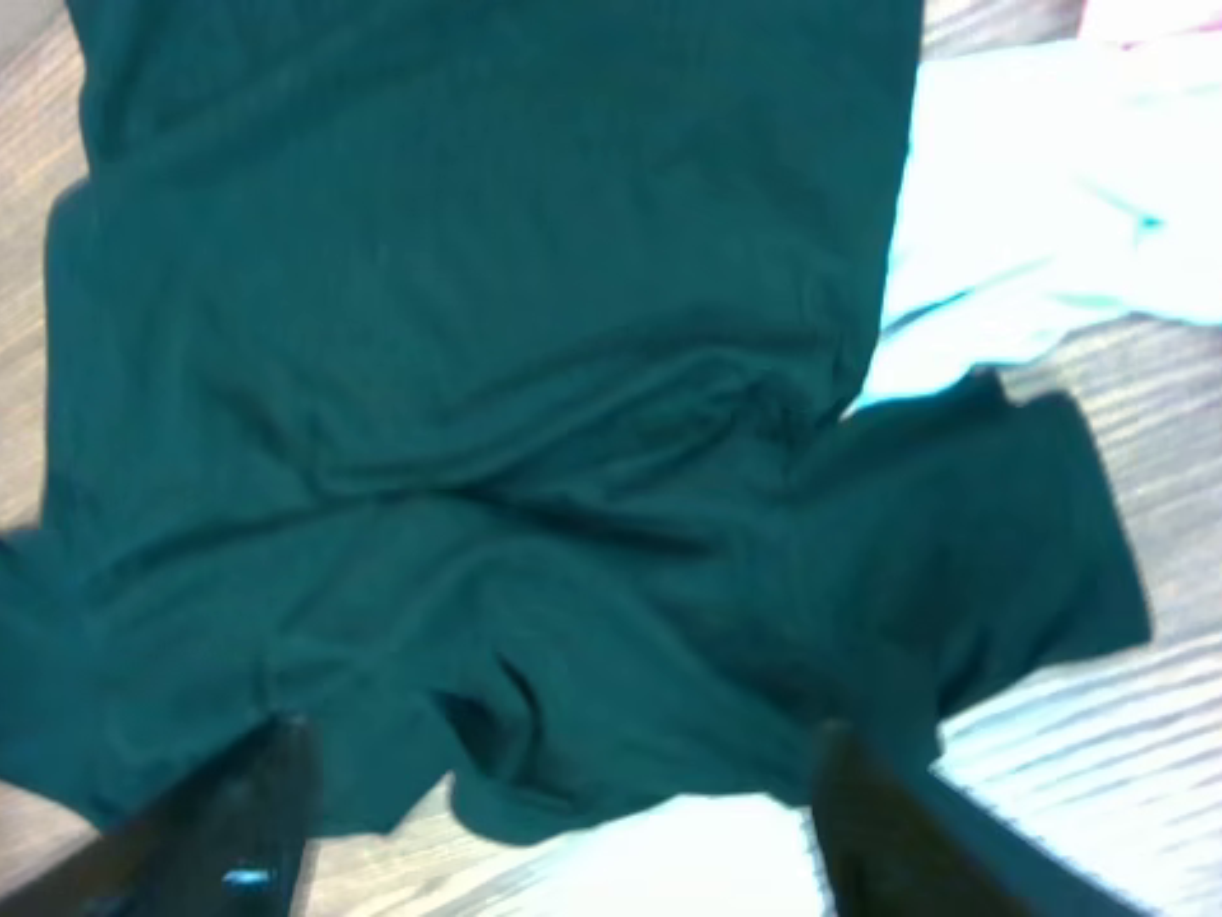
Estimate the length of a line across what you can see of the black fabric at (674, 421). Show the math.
Real size ≈ 54.4 cm
Edge pixels: (49, 421), (1080, 421)
Size in the image = 1080 − 49 = 1031 px
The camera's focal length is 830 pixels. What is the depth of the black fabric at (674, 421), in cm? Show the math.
Distance = focal length × real size / size in the image = 830 × 54.4 / 1031 = 43.8 cm
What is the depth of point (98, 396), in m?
0.48
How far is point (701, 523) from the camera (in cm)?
39.0
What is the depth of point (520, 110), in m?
0.41
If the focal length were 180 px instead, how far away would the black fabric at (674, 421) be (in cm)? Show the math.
Distance = focal length × real size / size in the image = 180 × 54.4 / 1031 = 9.5 cm
